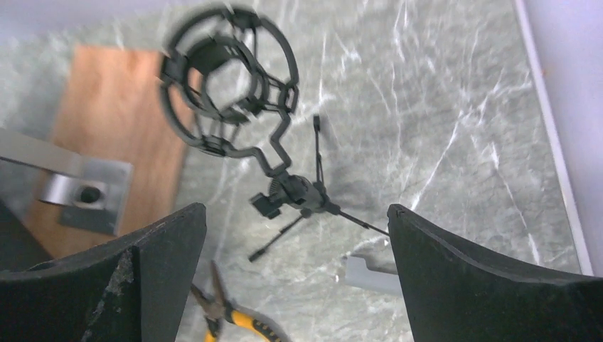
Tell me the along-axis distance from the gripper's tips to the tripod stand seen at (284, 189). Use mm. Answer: 46 mm
